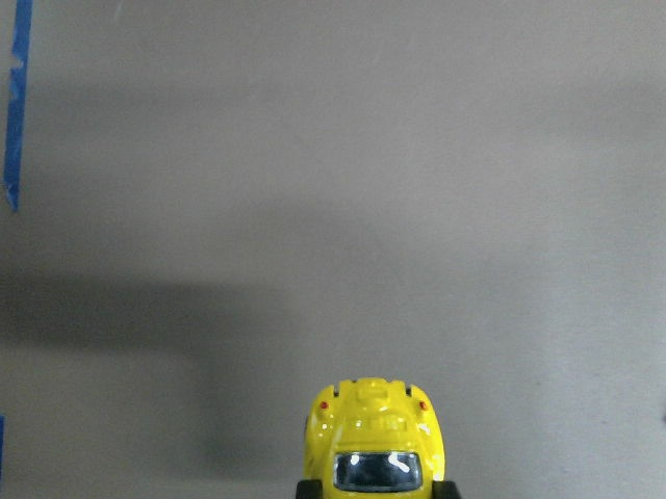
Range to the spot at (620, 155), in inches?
11 in

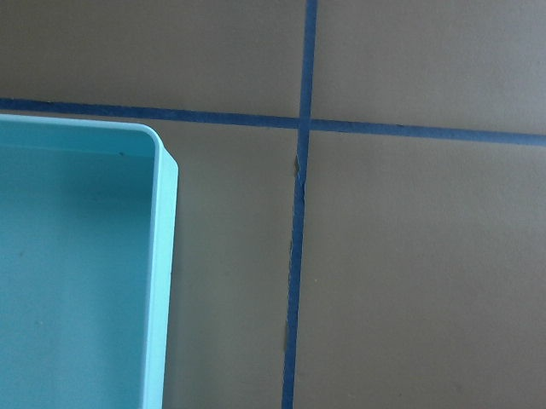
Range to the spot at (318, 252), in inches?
14 in

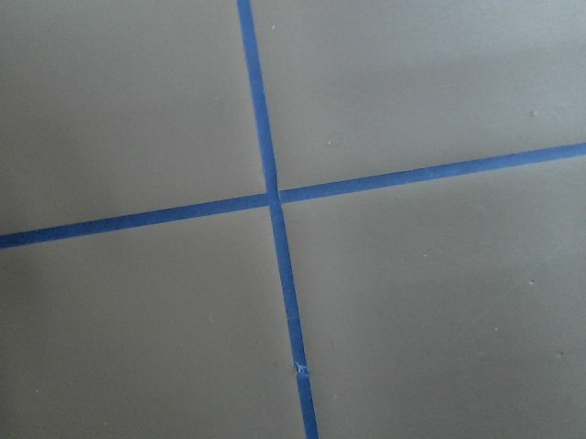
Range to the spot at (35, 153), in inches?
12 in

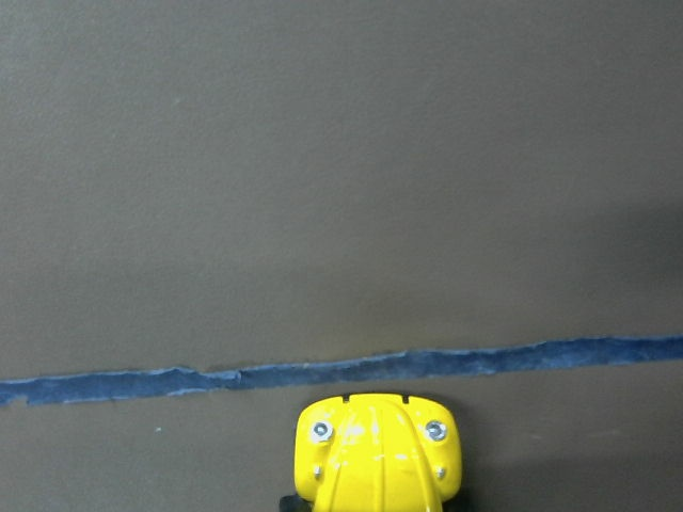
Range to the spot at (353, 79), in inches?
5 in

